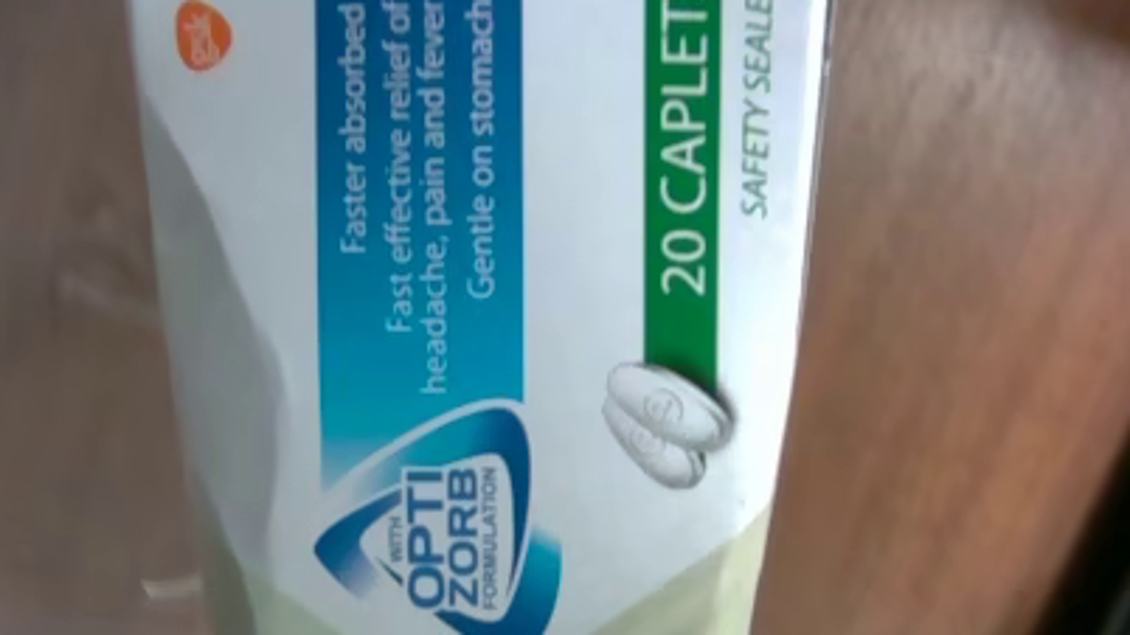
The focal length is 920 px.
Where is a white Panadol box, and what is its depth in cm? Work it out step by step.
Location: (479, 122)
Endpoints: (181, 407), (786, 403)
Span in pixels = √((786 − 181)² + (407 − 403)²) = 605 px
Physical span ≈ 4.5 cm
Depth = focal length × physical span / span in pixels = 920 × 4.5 / 605 = 6.8 cm
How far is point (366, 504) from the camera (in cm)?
6.8
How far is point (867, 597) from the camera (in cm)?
34.4
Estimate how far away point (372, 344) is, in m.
0.066
